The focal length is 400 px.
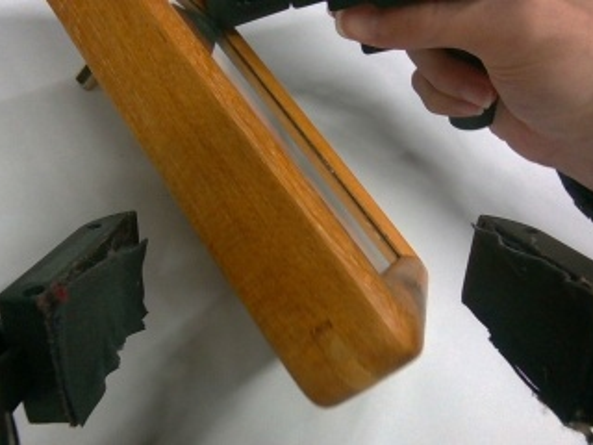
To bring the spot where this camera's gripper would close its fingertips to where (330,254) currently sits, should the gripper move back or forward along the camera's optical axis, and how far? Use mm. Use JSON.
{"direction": "back", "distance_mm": 45}

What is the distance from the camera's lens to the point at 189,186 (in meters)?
0.076

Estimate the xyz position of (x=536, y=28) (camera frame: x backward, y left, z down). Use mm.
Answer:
(-141, -81, -66)

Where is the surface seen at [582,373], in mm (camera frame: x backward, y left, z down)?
(-68, -46, 24)

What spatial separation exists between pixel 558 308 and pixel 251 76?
0.497 feet

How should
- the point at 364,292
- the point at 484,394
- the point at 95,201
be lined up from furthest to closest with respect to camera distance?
1. the point at 484,394
2. the point at 95,201
3. the point at 364,292

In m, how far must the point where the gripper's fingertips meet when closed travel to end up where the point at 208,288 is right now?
0.049

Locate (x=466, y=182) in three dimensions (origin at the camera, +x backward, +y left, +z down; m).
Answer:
(-0.258, -0.105, -0.025)

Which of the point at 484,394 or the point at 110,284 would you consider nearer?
the point at 110,284

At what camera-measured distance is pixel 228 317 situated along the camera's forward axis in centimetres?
14.3

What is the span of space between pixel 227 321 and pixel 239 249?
7.7cm

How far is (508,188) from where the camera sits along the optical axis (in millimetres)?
277

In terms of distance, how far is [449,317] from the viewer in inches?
7.52

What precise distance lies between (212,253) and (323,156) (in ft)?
0.347

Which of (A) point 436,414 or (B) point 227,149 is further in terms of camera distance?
(A) point 436,414

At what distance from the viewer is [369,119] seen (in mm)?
249

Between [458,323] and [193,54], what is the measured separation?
16.8 cm

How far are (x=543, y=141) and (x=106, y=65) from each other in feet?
0.606

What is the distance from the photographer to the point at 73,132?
0.504 ft

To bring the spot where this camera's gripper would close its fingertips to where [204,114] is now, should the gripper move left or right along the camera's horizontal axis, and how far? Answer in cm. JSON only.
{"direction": "left", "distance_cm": 1.9}

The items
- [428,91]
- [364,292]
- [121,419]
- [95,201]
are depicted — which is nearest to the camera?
[364,292]

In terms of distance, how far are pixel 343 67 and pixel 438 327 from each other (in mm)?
173

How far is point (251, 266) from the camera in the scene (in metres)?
0.072

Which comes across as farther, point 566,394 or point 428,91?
point 428,91

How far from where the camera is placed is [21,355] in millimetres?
58

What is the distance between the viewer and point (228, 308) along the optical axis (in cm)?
14.5

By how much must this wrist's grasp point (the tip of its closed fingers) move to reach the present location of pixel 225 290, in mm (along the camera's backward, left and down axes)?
(-35, 28, 18)
